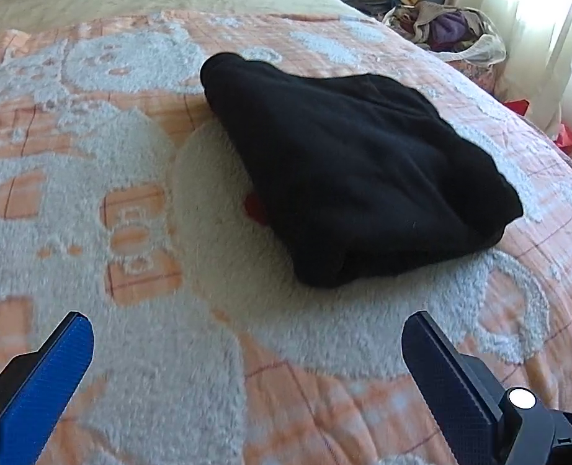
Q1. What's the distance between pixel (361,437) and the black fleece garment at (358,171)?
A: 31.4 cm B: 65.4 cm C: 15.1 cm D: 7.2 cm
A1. C: 15.1 cm

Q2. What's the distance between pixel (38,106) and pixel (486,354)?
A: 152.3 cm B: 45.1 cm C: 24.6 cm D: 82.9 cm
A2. B: 45.1 cm

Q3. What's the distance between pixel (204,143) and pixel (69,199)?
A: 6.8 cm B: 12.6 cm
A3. B: 12.6 cm

